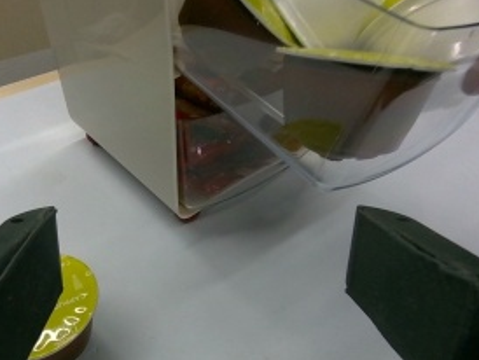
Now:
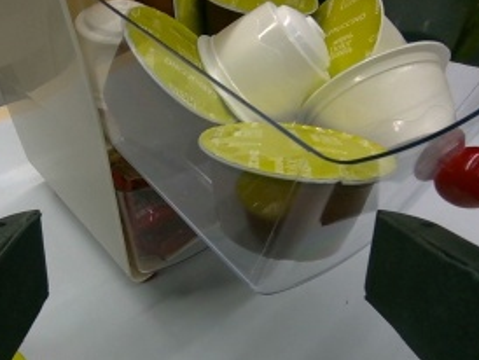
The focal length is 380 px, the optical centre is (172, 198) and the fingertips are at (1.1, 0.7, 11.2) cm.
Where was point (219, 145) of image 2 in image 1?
[297, 50]
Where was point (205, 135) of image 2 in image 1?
[282, 46]
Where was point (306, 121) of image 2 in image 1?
[363, 49]
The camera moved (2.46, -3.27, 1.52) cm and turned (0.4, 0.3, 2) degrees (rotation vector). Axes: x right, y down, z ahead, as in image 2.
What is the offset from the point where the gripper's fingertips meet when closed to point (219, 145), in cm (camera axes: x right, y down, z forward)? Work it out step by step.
Match in image 1: (297, 50)
Lens distortion: small
With the camera's turn undone = (297, 50) rotated by (-0.4, -0.3, -2) degrees = (289, 49)
Disparity in y = 49 − 145 = -96 px
Pixels from centre = 49 − 198 = -149 px
Depth = (focal length × move down − pixels from centre × move ahead) / disparity = (380 × (-3.27) − (-149) × 1.52) / (-96) = (-1242.6 − (-226.48)) / (-96) = -1016.12 / (-96) = 10.6 cm
Right of the camera = (x − centre x) × depth / focal length = (219 − 172) × 10.6 / 380 = 1.3 cm
Down from the camera = (y − centre y) × depth / focal length = (145 − 198) × 10.6 / 380 = -1.5 cm
Offset = (right, down, depth) − fingertips = (1.3, -1.5, 10.6) − (1.1, 0.7, 11.2) = (0.2, -2.2, -0.6) cm
Between the fingers? no
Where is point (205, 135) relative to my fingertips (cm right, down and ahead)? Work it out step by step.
Match in image 1: (282, 46)
Lens distortion: small
With the camera's turn undone = (282, 46) rotated by (-0.4, -0.3, -2) degrees = (274, 46)
Disparity in y = 46 − 135 = -89 px
Pixels from centre = 46 − 198 = -152 px
Depth = (focal length × move down − pixels from centre × move ahead) / disparity = (380 × (-3.27) − (-152) × 1.52) / (-89) = (-1242.6 − (-231.04)) / (-89) = -1011.56 / (-89) = 11.4 cm
Right of the camera = (x − centre x) × depth / focal length = (205 − 172) × 11.4 / 380 = 1.0 cm
Down from the camera = (y − centre y) × depth / focal length = (135 − 198) × 11.4 / 380 = -1.9 cm
Offset = (right, down, depth) − fingertips = (1.0, -1.9, 11.4) − (1.1, 0.7, 11.2) = (-0.1, -2.6, 0.2) cm
Between the fingers? no
